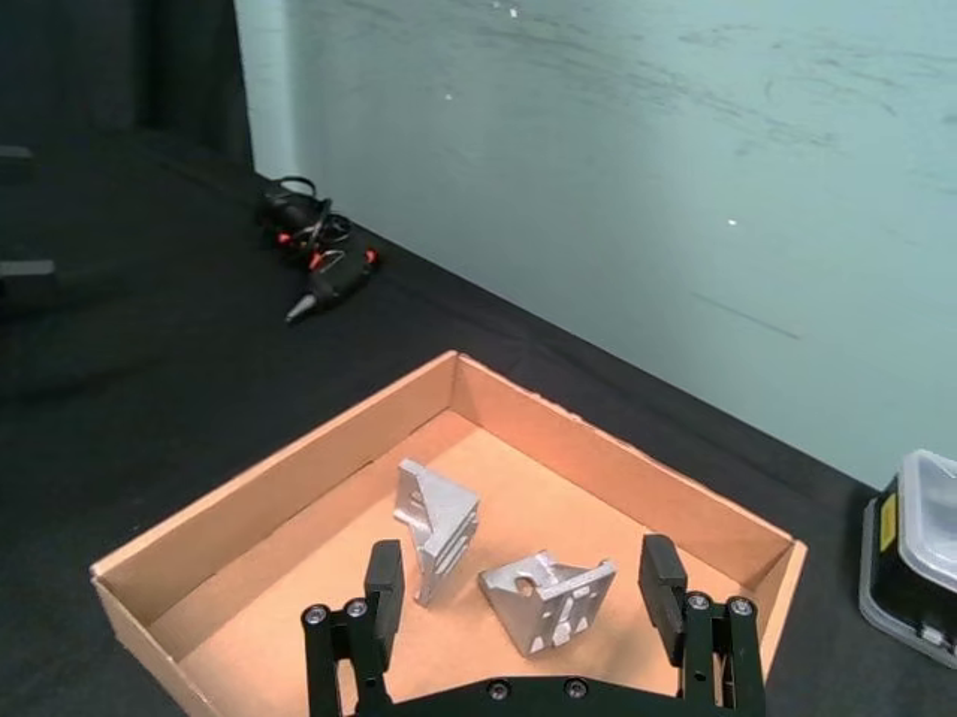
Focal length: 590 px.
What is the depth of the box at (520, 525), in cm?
24.1
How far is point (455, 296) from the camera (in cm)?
47.2
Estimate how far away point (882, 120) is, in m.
0.496
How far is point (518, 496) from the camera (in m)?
0.306
